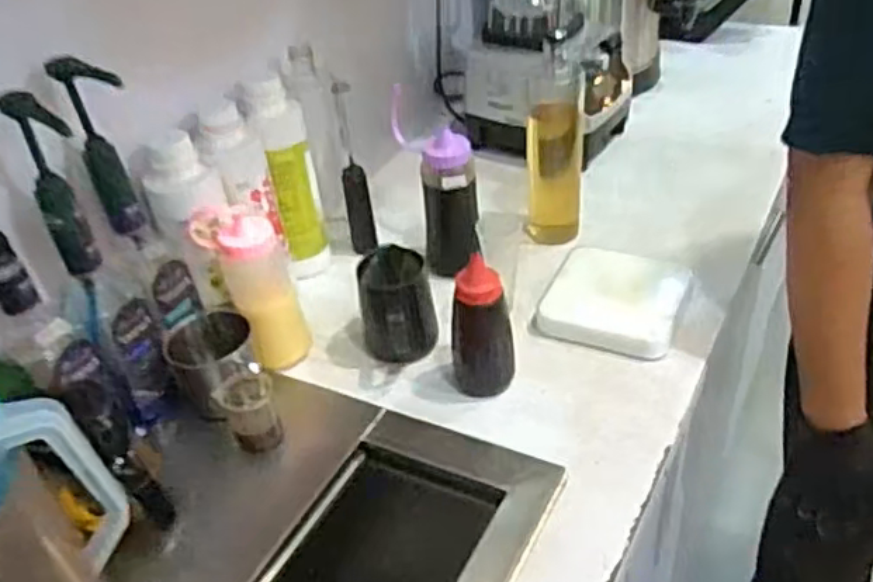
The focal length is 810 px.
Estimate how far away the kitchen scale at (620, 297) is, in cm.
98.0
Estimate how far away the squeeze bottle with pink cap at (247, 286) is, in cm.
92.4
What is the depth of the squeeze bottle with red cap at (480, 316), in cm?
88.0
